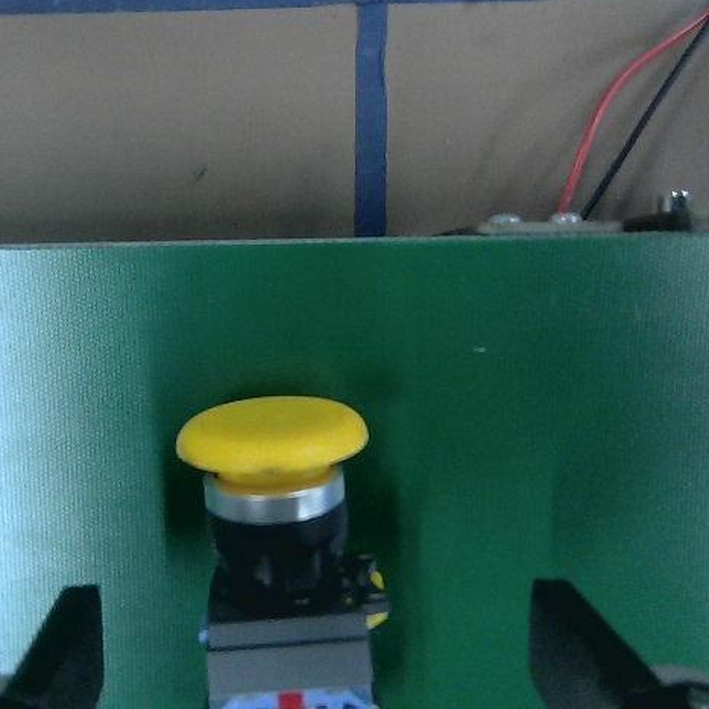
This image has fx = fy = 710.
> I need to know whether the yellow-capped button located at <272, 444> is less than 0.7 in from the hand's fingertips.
no
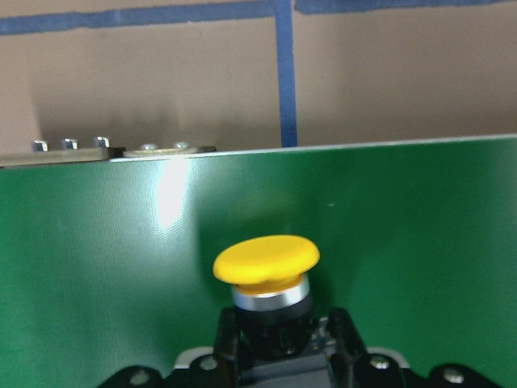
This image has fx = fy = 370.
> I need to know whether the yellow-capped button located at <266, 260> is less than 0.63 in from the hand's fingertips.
no
